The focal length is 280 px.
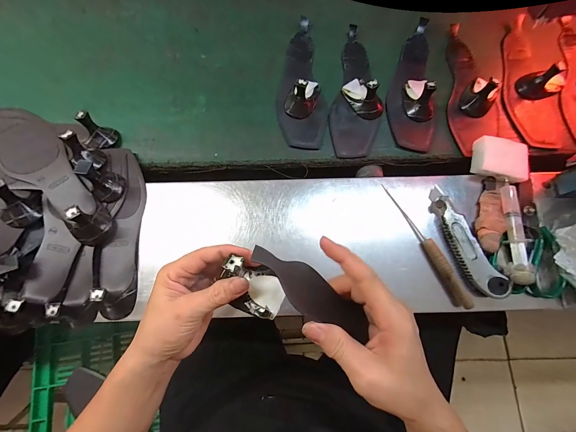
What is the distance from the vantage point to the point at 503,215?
39.3 centimetres

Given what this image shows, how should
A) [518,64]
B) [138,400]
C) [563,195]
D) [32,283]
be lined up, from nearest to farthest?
[138,400]
[32,283]
[563,195]
[518,64]

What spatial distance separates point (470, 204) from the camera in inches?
16.41

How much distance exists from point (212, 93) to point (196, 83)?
37 millimetres

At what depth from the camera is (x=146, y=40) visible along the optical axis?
503mm

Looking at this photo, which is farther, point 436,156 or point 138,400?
point 436,156

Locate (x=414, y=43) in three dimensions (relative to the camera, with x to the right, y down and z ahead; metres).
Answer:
(0.230, -0.316, 0.507)

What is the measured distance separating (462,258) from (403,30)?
43.2cm

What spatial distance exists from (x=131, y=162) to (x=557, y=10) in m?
0.68

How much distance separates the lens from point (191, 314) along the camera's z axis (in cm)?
23.7

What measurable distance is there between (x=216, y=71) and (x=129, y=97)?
157 millimetres

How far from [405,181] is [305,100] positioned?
209 millimetres

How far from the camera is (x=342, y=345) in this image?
0.21m

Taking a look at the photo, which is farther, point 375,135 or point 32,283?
point 375,135

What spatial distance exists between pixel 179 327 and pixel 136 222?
229mm

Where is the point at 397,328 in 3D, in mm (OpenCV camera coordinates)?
(83, 85, 209)

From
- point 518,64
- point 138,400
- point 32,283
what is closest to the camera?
point 138,400

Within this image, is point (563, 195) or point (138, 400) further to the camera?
point (563, 195)

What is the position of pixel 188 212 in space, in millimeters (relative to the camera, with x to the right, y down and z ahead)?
(-146, -5, 410)

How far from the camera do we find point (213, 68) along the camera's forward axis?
19.83 inches

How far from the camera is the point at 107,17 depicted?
0.51 m

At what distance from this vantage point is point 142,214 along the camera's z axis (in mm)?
408

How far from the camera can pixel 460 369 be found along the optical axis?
1.17 metres
